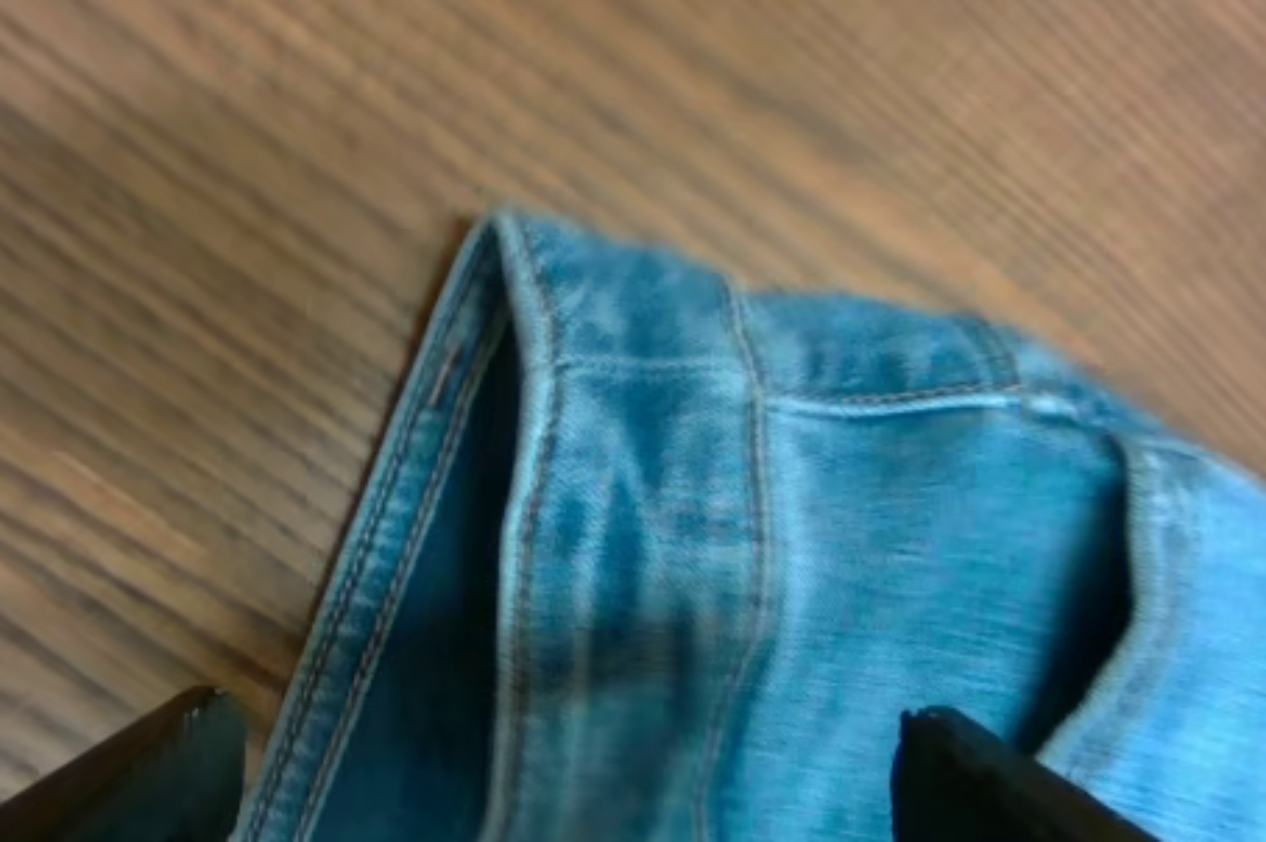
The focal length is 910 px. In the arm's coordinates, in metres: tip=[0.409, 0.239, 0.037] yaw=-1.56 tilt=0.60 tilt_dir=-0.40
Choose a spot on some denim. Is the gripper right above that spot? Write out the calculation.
Denim: at (757, 517)
Going straight down, the gripper lands at: (515, 686)
Gap right in the picture ≈ 0.033 m
Gap up in the picture ≈ 0.023 m
Picture right, in the arm's axes = (cos(yaw), sin(yaw)) = (cos(-1.56), sin(-1.56)) = (0.011, -1.000)
Picture up, in the arm's axes = (-sin(yaw), cos(yaw)) = (1.000, 0.011)
Move = gap right × picture right + gap up × picture up = 0.033 × (0.011, -1.000) + 0.023 × (1.000, 0.011) = (0.023, -0.033) m
New position = tip + move = (0.409, 0.239) + (0.023, -0.033) = (0.432, 0.206) m
Length of the move = √(0.023² + (-0.033)²) = 0.040 m
Lined up (within 0.02 m)? 0.040 ≥ 0.02, so no
